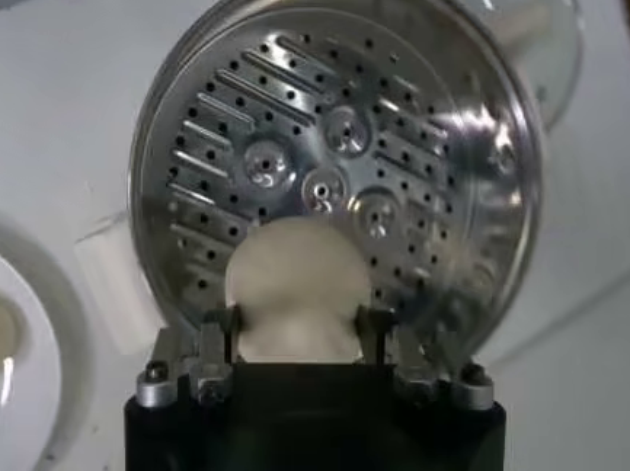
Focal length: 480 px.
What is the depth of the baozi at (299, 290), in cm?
24.2
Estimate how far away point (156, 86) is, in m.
0.276
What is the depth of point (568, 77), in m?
0.604
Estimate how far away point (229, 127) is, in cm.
35.4
